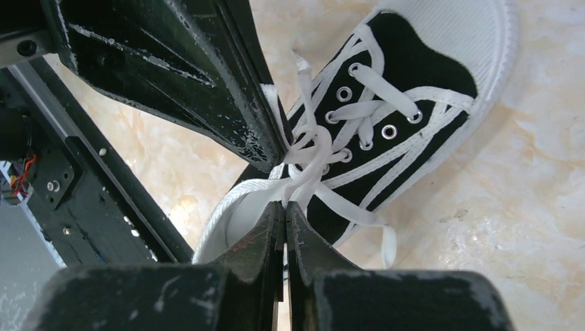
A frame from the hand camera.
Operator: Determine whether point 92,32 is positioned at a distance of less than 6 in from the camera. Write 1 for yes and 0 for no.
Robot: 1
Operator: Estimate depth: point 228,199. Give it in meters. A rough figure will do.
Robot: 0.17 m
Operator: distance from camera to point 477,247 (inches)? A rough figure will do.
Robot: 8 in
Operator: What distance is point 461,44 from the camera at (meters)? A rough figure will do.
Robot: 0.16 m
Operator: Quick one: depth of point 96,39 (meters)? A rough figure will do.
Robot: 0.10 m
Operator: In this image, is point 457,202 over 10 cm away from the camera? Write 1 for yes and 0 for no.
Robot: 1
